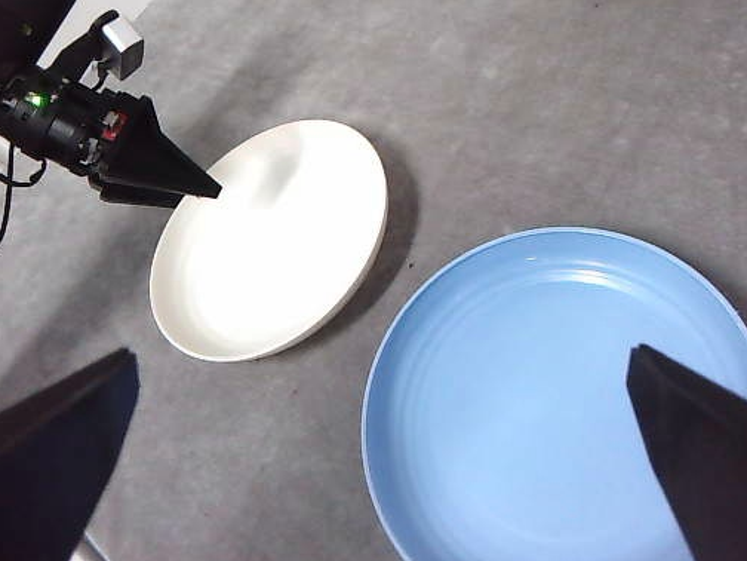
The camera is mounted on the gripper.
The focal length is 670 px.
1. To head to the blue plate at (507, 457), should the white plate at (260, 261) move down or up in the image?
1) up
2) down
2
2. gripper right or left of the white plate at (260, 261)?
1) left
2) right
2
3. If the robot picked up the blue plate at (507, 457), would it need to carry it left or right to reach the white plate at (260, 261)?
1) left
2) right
1
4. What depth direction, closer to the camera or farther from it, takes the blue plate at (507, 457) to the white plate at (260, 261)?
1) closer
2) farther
2
